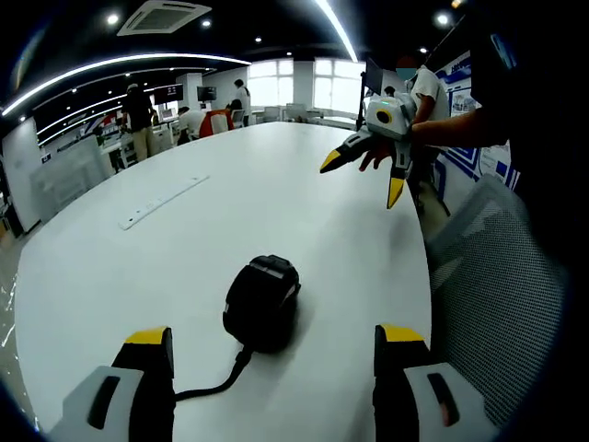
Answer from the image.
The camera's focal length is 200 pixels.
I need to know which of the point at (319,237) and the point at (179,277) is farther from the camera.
The point at (319,237)
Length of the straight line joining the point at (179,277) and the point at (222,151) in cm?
Approx. 68 cm
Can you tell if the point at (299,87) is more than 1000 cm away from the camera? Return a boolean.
False
